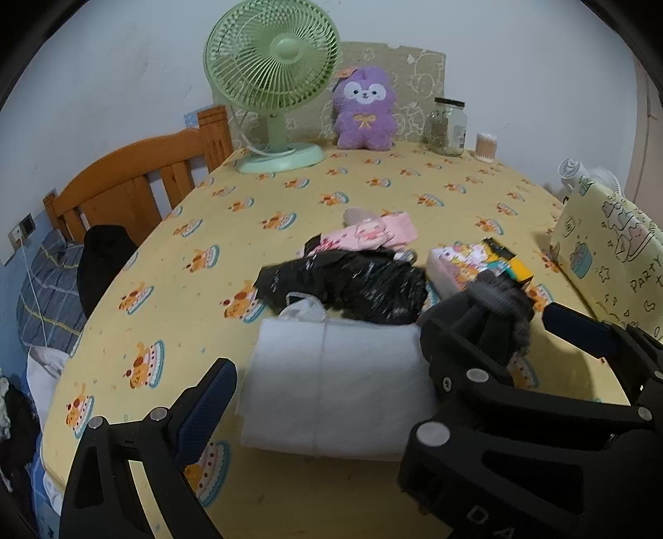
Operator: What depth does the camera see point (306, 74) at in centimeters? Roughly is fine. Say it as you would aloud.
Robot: twenty-eight centimetres
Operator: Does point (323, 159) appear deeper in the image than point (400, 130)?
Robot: no
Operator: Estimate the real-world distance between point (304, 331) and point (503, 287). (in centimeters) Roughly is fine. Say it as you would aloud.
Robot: eleven centimetres
